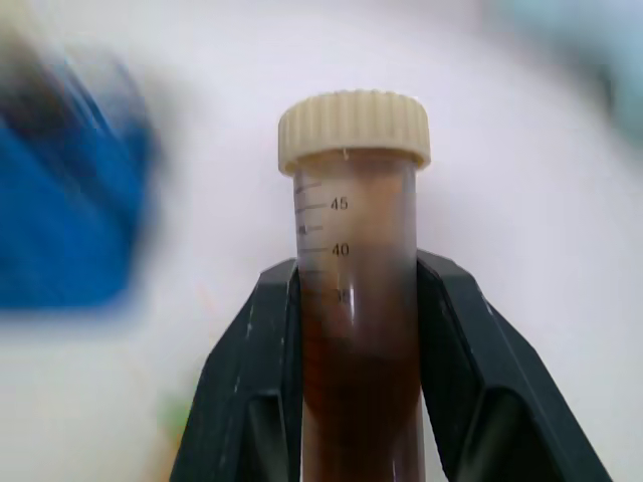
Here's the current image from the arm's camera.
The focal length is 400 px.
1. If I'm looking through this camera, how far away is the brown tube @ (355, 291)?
8 cm
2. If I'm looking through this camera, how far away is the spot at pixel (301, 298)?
9 cm
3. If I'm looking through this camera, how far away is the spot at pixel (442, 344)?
7 cm
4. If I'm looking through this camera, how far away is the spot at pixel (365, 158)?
8 cm
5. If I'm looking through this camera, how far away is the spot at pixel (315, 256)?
8 cm
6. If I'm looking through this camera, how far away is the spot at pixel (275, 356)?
6 cm
